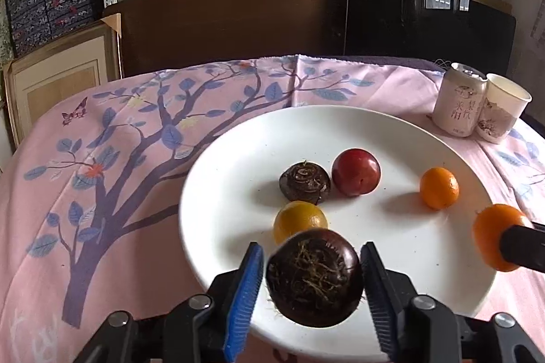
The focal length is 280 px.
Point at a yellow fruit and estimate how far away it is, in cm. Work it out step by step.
Pixel: (301, 215)
Edges: (273, 227), (321, 210)
Size in pixels = sqrt((321 - 273)**2 + (227 - 210)**2) = 51 px
Actual size ~ 3.3 cm
Distance = focal length * actual size / size in pixels = 280 * 3.3 / 51 = 18.1 cm
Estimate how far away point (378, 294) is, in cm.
8.8
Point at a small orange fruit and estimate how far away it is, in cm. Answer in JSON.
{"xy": [439, 187], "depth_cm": 21.7}
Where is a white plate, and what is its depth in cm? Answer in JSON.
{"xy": [233, 199], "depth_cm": 22.4}
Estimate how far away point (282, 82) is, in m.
0.395
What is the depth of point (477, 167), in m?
0.296
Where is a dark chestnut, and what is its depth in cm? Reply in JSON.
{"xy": [313, 276], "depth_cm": 9.9}
